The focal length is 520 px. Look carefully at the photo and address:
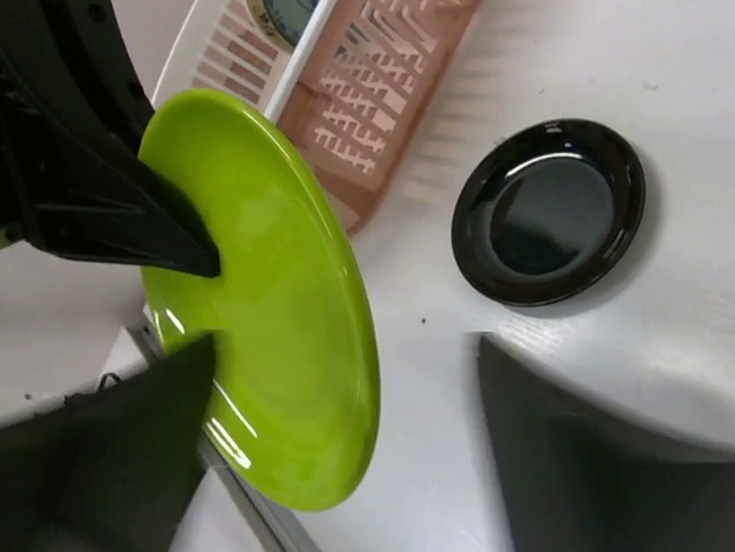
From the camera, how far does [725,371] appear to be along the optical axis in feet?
0.947

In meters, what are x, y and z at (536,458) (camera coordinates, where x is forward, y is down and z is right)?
(0.080, 0.028, 0.026)

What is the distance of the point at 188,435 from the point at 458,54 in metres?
0.504

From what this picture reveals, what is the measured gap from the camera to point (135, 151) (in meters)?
0.212

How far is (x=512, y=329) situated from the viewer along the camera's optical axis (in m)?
0.387

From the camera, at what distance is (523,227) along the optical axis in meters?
0.400

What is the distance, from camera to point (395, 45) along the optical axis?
46.4cm

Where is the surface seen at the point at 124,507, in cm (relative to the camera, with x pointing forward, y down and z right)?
(8.1, 3.7, -3.8)

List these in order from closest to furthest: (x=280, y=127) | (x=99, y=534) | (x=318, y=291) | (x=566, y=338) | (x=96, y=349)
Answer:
1. (x=99, y=534)
2. (x=318, y=291)
3. (x=566, y=338)
4. (x=280, y=127)
5. (x=96, y=349)

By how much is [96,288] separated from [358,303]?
818 millimetres

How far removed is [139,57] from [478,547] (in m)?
0.768

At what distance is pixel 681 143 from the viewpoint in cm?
34.5

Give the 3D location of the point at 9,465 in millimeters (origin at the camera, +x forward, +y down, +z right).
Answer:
(56, 21, -39)

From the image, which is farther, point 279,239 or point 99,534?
point 279,239

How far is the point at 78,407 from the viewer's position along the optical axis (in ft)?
0.278

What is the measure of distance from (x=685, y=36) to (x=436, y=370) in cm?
30.7

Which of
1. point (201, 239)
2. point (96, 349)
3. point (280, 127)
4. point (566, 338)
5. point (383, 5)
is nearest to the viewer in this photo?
point (201, 239)

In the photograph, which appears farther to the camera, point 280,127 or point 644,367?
point 280,127

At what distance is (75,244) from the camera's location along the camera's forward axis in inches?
8.77

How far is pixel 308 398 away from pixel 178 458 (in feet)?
0.276

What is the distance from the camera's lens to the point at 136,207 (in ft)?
0.676

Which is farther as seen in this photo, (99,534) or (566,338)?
(566,338)

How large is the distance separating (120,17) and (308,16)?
0.318 m
